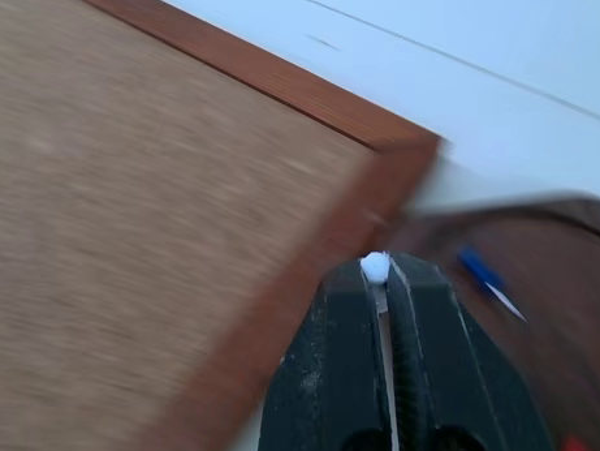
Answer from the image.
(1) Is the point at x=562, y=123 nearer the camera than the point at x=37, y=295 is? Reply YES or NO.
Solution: NO.
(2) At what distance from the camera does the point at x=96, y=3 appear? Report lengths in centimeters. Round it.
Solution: 21 centimetres.
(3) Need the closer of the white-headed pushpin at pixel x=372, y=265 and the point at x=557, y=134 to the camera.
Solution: The white-headed pushpin at pixel x=372, y=265.
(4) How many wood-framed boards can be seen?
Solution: There is one wood-framed board in view.
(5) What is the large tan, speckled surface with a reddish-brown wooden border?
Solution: A cork board
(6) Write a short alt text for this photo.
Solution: A dark gripper holds a small white-tipped object beside a wood-framed cork board.
